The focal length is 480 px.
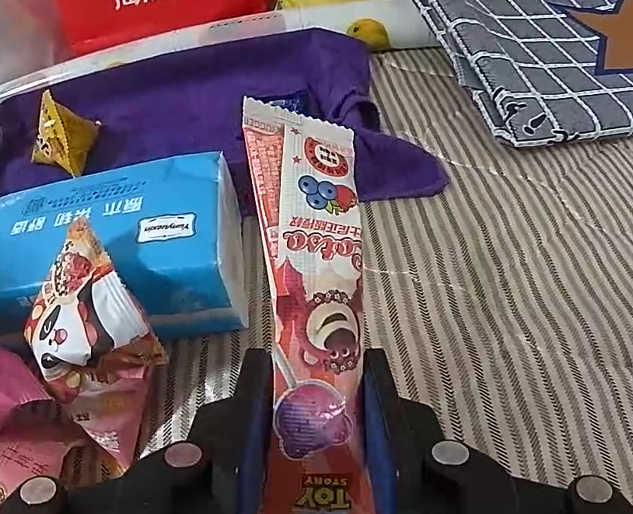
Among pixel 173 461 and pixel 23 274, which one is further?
pixel 23 274

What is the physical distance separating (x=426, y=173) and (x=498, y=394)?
15.0 centimetres

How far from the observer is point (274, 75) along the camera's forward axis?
40.7 cm

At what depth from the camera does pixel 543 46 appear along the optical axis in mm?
364

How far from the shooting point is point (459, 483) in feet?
0.238

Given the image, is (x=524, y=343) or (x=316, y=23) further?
(x=316, y=23)

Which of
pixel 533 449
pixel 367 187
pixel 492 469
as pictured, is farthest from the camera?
pixel 367 187

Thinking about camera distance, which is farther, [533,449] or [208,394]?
[208,394]

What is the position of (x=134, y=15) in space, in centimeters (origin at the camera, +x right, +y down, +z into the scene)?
(-19.4, -25.5, 43.7)

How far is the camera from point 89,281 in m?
0.176

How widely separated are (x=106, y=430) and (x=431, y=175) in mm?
235

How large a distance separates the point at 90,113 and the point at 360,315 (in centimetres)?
40.4

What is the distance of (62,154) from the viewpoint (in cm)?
32.0

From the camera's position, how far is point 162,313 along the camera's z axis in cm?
21.6

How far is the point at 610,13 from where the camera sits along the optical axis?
0.388m

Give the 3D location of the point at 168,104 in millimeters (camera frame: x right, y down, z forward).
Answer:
(-133, -136, 402)

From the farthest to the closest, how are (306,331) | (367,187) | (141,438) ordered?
(367,187)
(141,438)
(306,331)

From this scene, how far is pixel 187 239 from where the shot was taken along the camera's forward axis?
205 mm

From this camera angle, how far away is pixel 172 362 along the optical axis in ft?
0.750

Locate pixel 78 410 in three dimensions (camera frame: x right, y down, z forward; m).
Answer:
(-0.099, 0.065, 0.177)

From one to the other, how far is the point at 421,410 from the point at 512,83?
29.4 cm

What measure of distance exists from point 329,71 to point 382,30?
11.8 cm

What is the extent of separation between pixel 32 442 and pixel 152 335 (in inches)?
3.05
